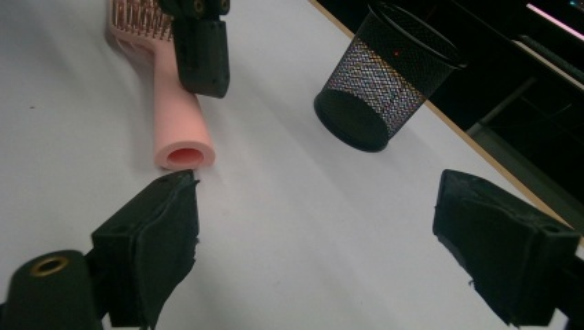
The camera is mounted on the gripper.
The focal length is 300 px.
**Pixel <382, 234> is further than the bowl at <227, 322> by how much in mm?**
I don't see a bowl.

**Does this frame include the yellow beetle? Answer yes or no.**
no

